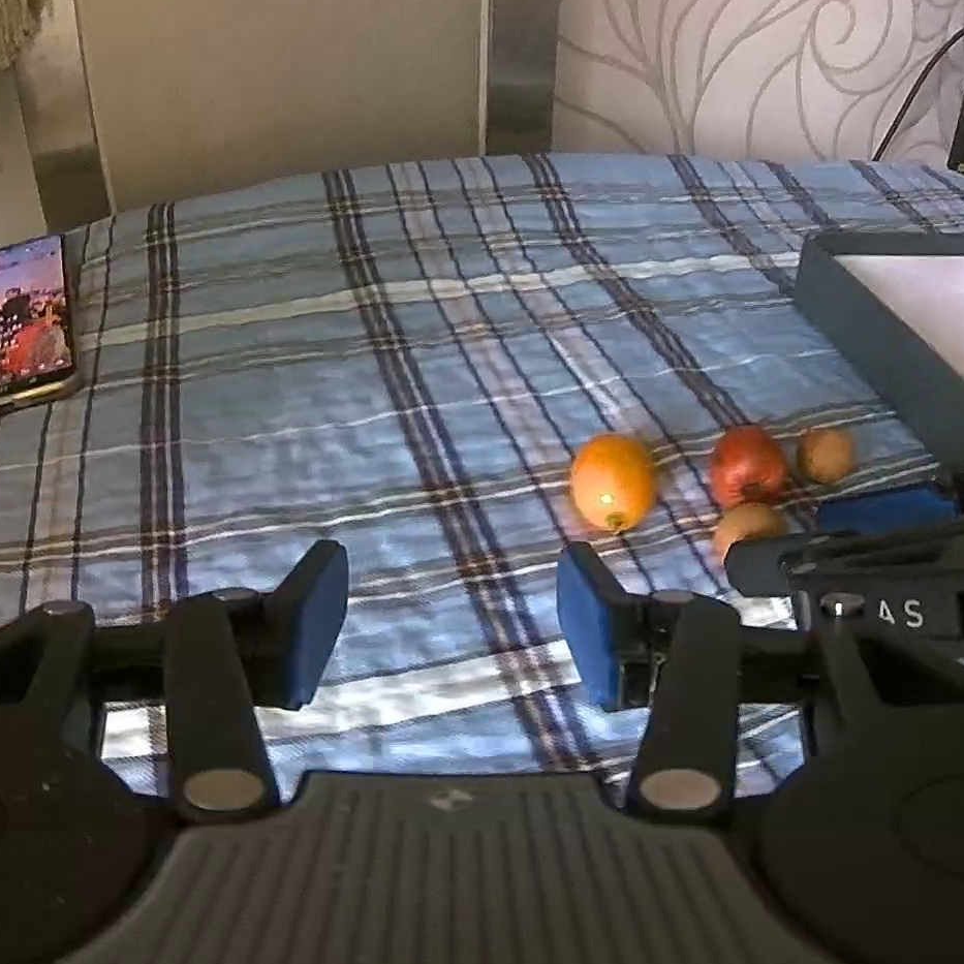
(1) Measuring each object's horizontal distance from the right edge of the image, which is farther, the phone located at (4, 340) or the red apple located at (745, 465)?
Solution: The phone.
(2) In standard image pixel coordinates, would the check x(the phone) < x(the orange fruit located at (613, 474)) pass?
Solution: Yes.
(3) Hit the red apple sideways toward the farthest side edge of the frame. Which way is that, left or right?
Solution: Left.
